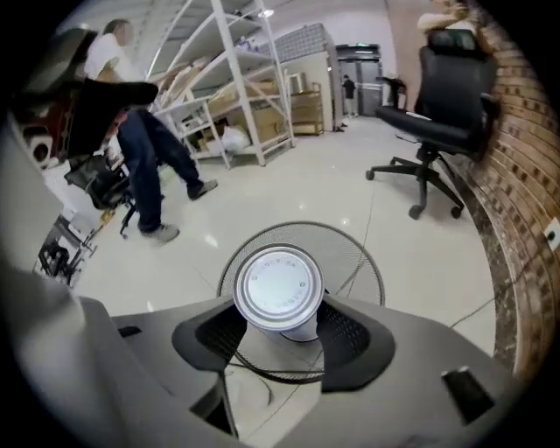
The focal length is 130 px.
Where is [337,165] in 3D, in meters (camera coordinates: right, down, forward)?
(0.456, -0.478, 0.968)

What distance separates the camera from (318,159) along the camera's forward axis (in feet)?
3.60

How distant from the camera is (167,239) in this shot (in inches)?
27.21

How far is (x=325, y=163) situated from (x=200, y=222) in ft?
3.43

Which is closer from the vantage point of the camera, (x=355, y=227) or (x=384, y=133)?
(x=355, y=227)

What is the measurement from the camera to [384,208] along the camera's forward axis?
0.58 metres

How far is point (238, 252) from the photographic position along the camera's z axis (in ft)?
0.75

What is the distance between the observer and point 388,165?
643 mm

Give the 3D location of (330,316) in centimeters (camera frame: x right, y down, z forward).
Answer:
(3.5, 6.5, 8.0)

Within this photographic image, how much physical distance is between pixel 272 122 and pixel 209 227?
3.718ft

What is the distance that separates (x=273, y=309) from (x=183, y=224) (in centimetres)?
97.2

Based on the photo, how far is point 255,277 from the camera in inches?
3.45

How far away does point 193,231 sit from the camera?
71.6 centimetres

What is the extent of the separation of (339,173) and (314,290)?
3.217 ft

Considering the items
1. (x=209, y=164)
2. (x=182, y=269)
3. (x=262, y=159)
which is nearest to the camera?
(x=182, y=269)

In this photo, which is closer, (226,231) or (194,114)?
(226,231)

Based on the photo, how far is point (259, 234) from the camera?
0.789 ft

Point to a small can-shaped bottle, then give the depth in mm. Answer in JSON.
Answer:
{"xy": [278, 288], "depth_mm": 83}
